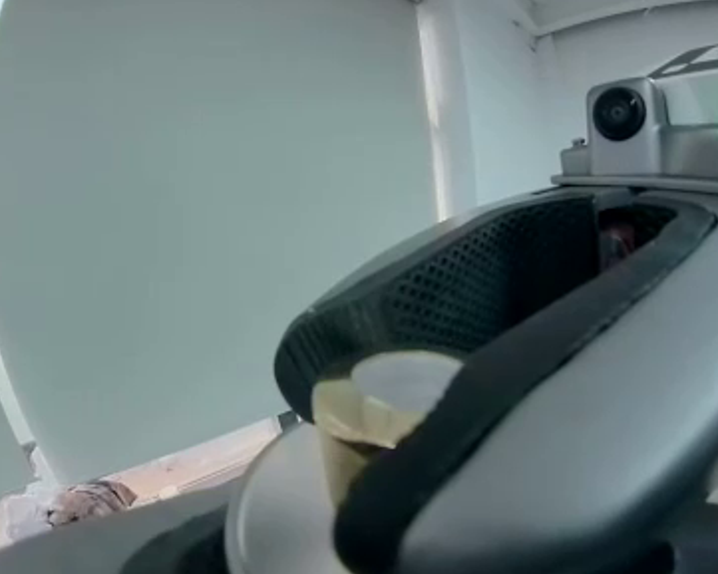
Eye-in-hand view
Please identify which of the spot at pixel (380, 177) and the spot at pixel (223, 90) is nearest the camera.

the spot at pixel (223, 90)

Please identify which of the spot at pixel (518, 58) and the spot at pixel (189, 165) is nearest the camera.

the spot at pixel (189, 165)

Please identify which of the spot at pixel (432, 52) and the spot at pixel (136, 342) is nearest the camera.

the spot at pixel (136, 342)

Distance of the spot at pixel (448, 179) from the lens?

4.7 feet

